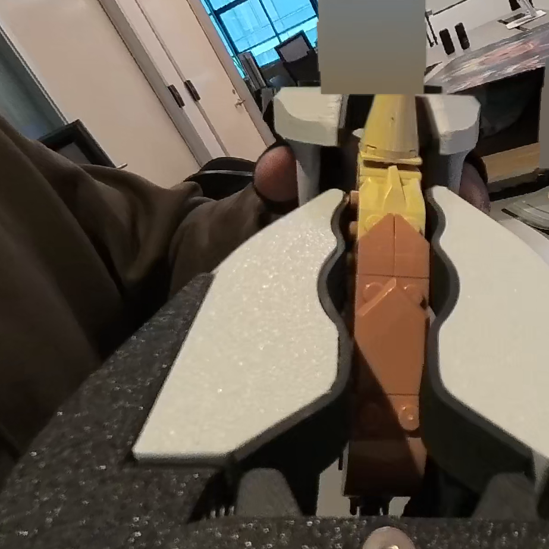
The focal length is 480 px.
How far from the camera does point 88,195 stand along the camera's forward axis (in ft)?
1.278

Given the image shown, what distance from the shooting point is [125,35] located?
125.95 inches

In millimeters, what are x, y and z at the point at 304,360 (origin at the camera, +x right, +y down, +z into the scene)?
(6, 13, 80)

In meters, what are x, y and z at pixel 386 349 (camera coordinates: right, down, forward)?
(0.024, 0.015, 0.096)

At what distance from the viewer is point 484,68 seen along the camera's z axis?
476 mm

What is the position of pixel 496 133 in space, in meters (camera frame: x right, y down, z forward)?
(0.258, -0.163, 0.497)

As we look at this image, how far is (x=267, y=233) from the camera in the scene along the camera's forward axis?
0.109m

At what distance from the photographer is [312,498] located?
22.4cm

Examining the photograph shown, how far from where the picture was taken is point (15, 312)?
12.67 inches

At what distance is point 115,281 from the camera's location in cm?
38.2

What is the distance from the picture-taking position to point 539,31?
519 millimetres

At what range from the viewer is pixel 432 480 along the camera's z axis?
3.75 inches
